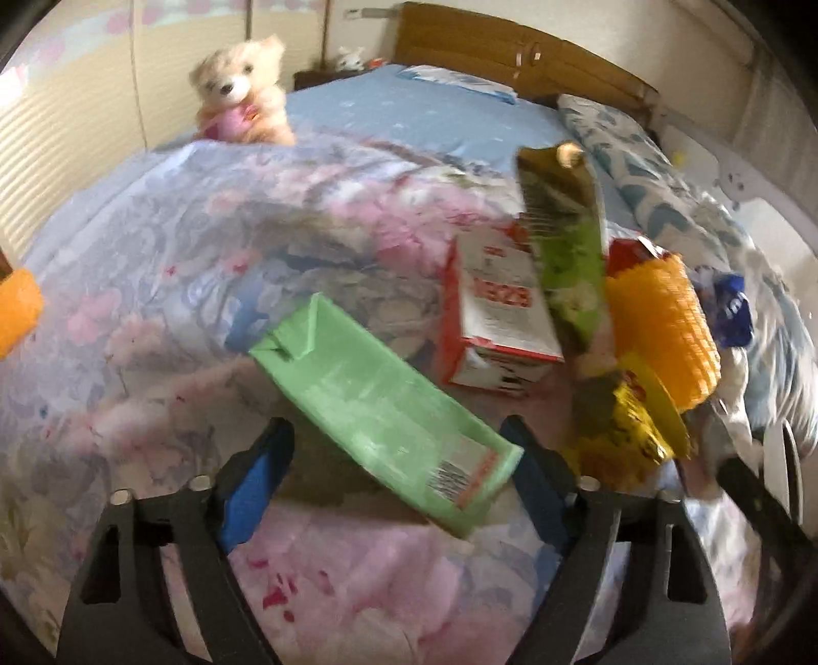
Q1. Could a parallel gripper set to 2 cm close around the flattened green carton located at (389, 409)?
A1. No

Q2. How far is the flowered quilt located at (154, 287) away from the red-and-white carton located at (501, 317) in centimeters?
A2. About 21.2 cm

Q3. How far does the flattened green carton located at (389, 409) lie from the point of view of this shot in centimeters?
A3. About 8.7 cm

